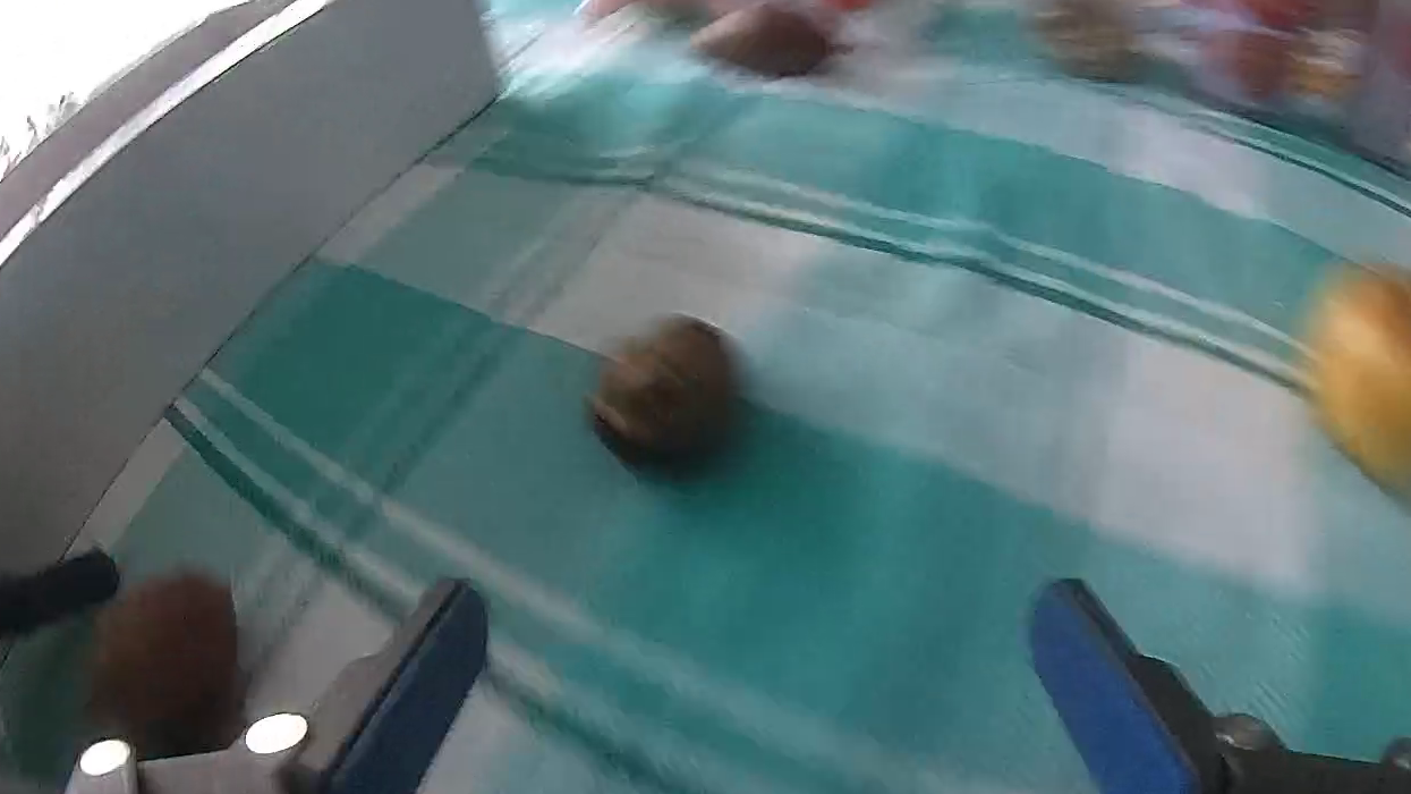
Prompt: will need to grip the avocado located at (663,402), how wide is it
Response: 0.041 m

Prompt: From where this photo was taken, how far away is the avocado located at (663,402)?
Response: 0.166 m

